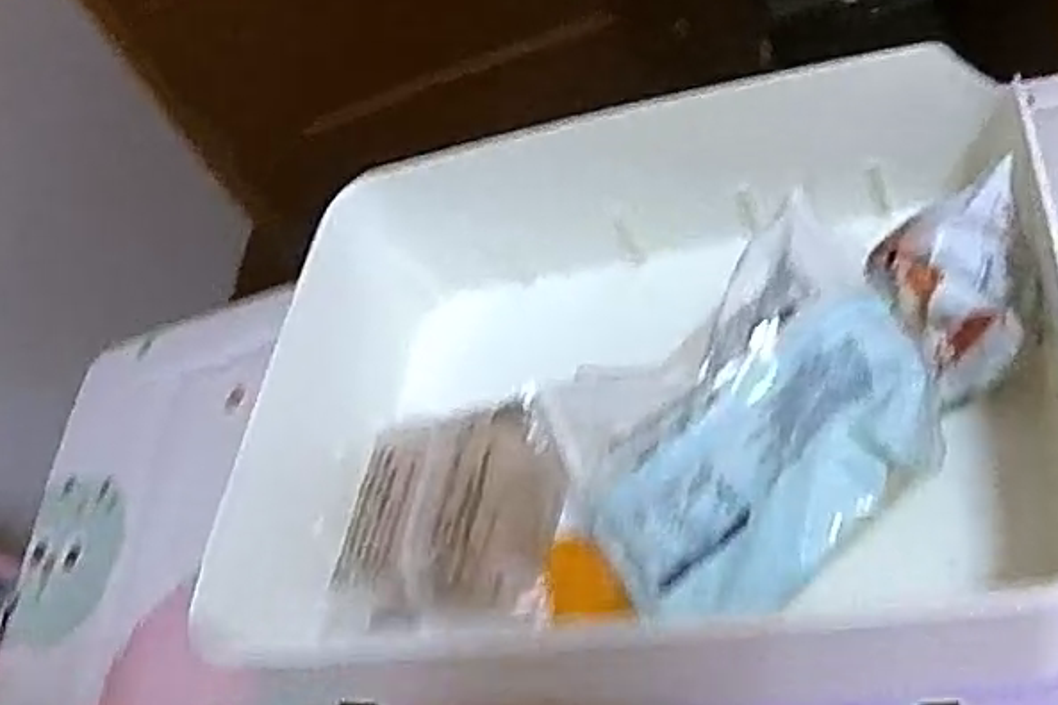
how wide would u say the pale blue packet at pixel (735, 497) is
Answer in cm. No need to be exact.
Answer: 7cm
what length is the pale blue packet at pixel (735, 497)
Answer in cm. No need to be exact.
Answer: 13cm
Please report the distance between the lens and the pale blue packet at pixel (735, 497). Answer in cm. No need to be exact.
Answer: 38cm
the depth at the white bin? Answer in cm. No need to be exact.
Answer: 55cm
